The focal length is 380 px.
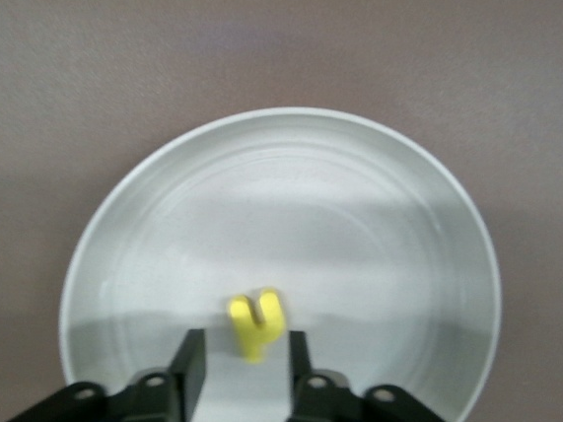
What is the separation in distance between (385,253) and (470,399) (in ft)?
0.271

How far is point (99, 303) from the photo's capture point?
16.6 cm

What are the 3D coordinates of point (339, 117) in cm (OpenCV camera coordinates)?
(2.4, -3.8, 15.7)

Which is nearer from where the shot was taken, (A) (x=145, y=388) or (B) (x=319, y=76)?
(A) (x=145, y=388)

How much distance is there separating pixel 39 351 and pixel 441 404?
0.665 ft

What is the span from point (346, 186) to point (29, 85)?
15.0 cm

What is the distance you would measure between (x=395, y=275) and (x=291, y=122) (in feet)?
0.308

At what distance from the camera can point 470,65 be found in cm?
18.9

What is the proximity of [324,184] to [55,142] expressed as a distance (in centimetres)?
12.5

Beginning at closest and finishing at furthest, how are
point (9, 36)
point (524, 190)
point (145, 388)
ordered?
1. point (145, 388)
2. point (9, 36)
3. point (524, 190)

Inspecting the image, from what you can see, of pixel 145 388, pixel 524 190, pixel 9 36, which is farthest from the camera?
pixel 524 190

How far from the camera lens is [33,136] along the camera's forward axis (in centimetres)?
16.8

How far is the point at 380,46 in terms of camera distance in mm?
182

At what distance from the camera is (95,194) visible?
0.574ft

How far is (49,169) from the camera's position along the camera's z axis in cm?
17.1

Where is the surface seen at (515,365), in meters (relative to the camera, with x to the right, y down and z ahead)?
(0.133, 0.088, 0.216)

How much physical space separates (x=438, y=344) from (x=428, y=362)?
11mm

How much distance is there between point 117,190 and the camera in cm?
15.0

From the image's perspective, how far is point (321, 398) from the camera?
0.110 metres

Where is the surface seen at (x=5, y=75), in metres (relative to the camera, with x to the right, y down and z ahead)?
(-0.121, -0.059, 0.163)

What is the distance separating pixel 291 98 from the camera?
18.0cm

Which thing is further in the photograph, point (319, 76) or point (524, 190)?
point (524, 190)
